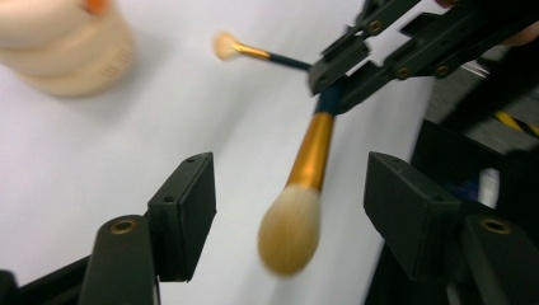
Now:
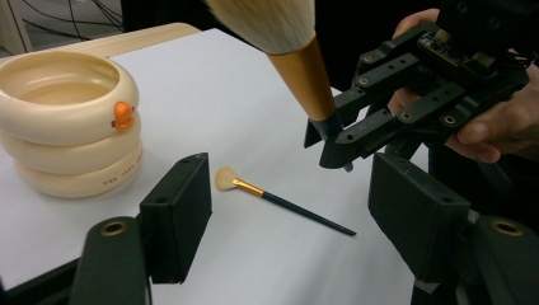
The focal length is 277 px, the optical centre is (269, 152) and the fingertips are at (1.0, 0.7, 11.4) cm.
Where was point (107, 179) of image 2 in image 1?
[109, 72]
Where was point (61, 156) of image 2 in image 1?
[54, 56]
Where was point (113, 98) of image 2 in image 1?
out of view
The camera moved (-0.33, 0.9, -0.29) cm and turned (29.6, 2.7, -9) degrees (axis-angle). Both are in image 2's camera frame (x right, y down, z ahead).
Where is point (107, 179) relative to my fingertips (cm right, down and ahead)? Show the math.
Same point in image 1: (109, 72)
Lens distortion: small, but there's too little parallax to triangulate reliably
Depth by eye ≈ 24.4 cm
Right of the camera = (x - centre x) * depth / focal length = (107 - 269) * 24.4 / 277 = -14.3 cm
Down from the camera = (y - centre y) * depth / focal length = (179 - 152) * 24.4 / 277 = 2.4 cm
Offset = (right, down, depth) - fingertips = (-14.3, 2.4, 24.4) - (1.0, 0.7, 11.4) = (-15.3, 1.7, 13.0) cm
Between the fingers? no
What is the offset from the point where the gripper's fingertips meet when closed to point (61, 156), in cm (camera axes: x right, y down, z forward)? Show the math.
Same point in image 1: (54, 56)
Lens distortion: small, but there's too little parallax to triangulate reliably
Depth by eye ≈ 20.8 cm
Right of the camera ≈ -15.8 cm
Down from the camera ≈ 0.3 cm
Offset = (right, down, depth) - fingertips = (-15.8, 0.3, 20.8) - (1.0, 0.7, 11.4) = (-16.8, -0.4, 9.4) cm
Between the fingers? no
